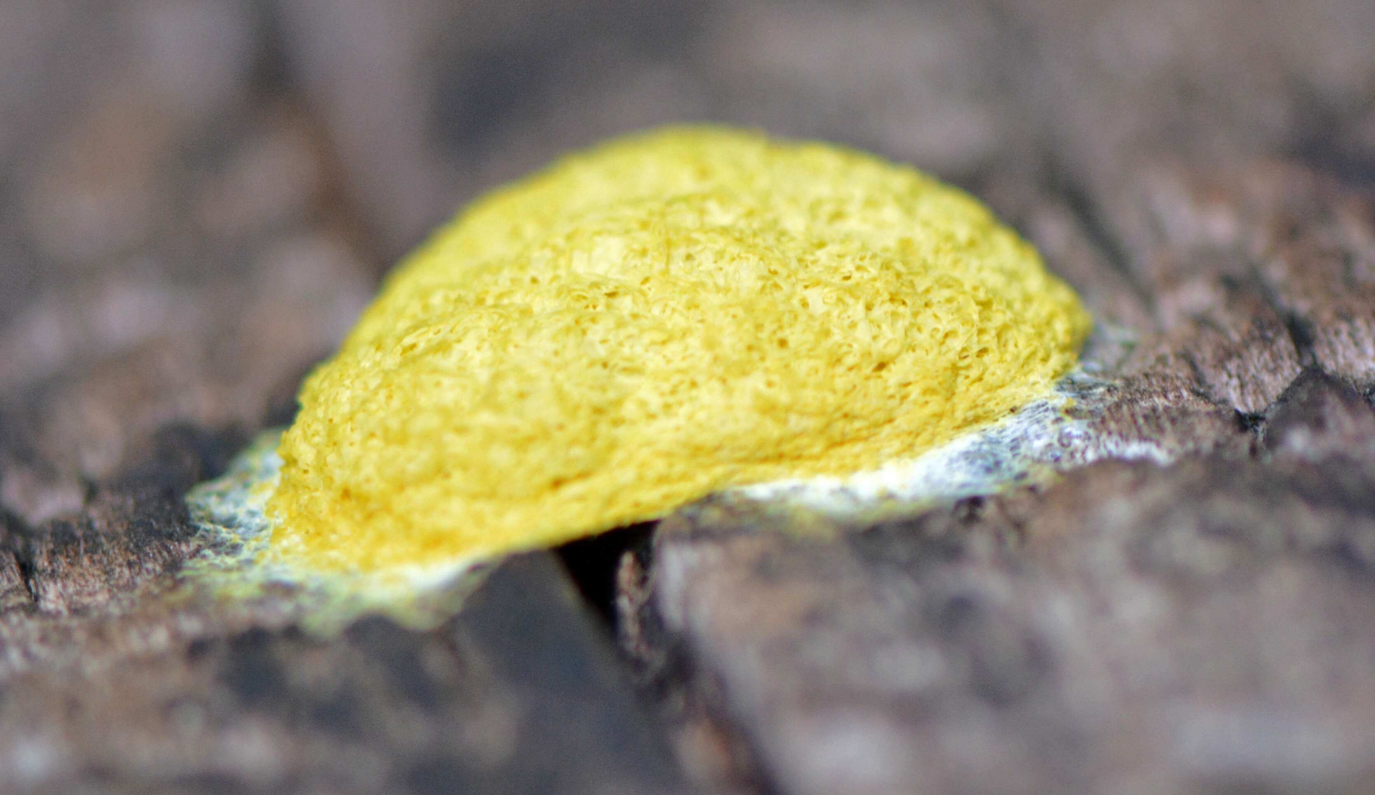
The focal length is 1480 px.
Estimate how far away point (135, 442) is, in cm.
8.6
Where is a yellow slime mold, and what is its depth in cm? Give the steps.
Position in the image: (663, 348)
Edges: (283, 447), (1031, 249)
Size in the image = √((1031 − 283)² + (447 − 249)²) = 774 px
Real size ≈ 3.8 cm
Depth = focal length × real size / size in the image = 1480 × 3.8 / 774 = 7.3 cm
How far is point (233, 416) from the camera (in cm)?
8.8
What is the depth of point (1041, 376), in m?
0.08
